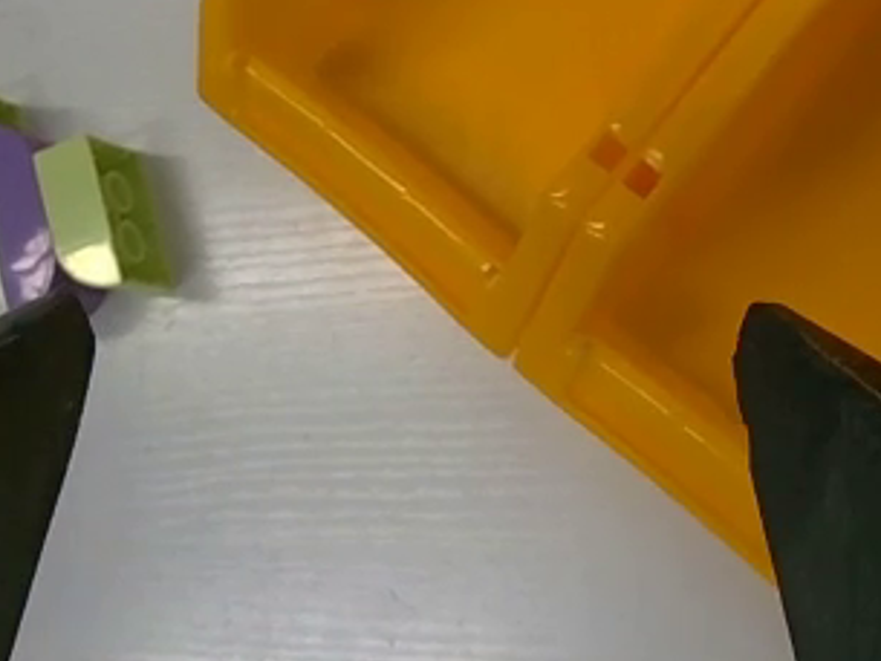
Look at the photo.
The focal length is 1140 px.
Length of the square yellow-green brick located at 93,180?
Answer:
4.6 centimeters
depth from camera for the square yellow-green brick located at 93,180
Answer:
33.0 centimeters
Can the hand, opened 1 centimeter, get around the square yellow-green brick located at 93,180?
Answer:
Nope
